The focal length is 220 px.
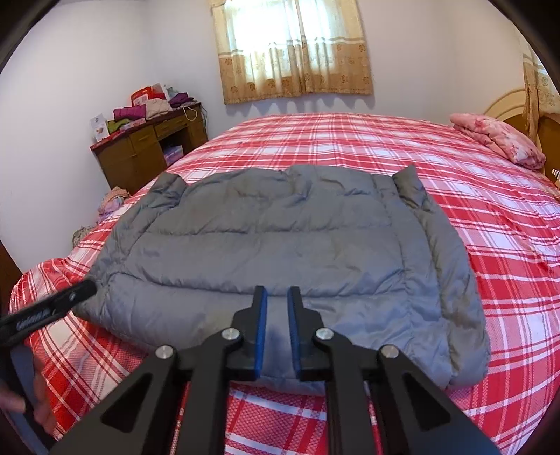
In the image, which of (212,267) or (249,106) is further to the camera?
(249,106)

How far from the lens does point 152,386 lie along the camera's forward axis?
1.82 inches

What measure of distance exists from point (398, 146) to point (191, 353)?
2.413 ft

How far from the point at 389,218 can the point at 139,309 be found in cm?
28.8

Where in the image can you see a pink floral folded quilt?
(501, 140)

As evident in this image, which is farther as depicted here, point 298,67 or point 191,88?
point 191,88

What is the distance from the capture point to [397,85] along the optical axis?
4.801 ft

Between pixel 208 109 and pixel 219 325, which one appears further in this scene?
pixel 208 109

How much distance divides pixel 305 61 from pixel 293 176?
204.6cm

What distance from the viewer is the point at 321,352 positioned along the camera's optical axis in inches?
2.74

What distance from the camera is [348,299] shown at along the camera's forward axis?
0.160 m

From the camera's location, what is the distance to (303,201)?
26.3 cm

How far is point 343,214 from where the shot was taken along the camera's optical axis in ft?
0.777

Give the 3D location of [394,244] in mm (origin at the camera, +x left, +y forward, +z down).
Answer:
(-124, 197, 6)

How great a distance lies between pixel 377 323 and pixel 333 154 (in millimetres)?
489

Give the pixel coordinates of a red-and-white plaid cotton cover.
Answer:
(350, 147)

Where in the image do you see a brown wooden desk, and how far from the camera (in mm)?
[140,154], 1423 mm

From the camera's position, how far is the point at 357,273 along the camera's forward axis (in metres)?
0.172

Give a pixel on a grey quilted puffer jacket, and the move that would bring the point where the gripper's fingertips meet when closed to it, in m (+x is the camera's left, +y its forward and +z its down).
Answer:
(280, 242), offset (-0.005, 0.084, -0.032)

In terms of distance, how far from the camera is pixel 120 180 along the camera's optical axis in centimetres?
155.1

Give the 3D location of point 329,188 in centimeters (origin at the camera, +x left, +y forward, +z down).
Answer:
(-7.5, 27.8, -6.7)
